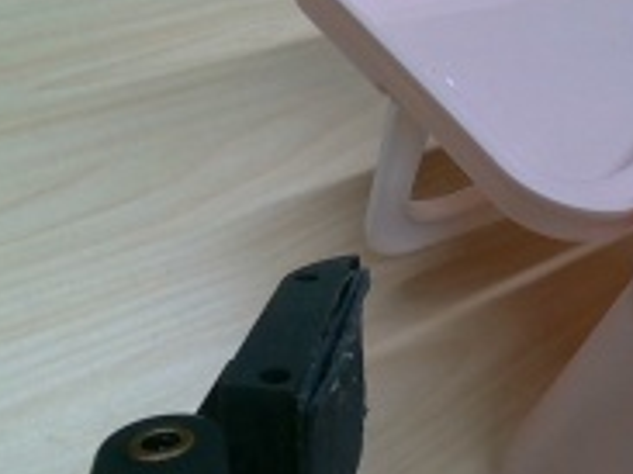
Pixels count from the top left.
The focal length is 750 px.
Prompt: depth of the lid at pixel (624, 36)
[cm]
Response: I'd estimate 27.2 cm.

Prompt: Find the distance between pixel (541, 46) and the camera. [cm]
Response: I'd estimate 26.1 cm.

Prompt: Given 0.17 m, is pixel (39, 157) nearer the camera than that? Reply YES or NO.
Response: NO.

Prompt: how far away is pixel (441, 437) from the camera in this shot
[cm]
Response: 26.2 cm or so.

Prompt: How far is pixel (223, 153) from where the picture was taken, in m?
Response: 0.329 m.

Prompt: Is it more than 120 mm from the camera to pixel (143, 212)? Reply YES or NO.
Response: YES.

